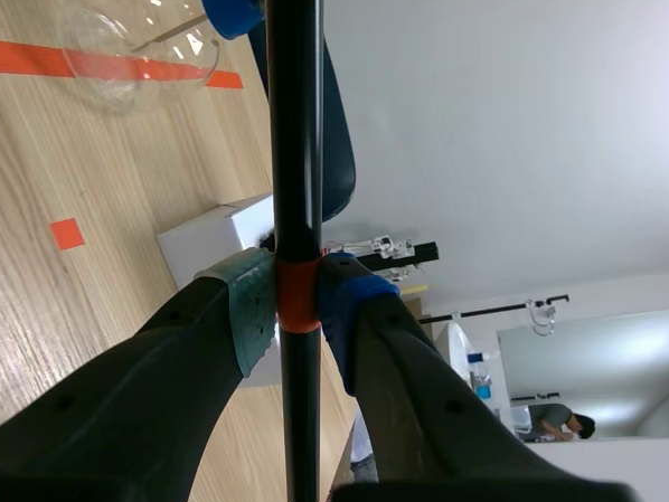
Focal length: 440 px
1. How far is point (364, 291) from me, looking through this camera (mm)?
about 100 millimeters
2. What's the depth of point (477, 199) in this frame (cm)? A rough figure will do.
about 176 centimeters
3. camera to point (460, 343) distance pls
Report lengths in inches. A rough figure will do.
about 91 inches
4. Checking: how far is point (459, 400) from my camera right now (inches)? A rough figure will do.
about 3 inches
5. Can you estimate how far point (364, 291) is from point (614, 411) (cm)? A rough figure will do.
about 335 centimeters
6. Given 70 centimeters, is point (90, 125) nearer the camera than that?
yes
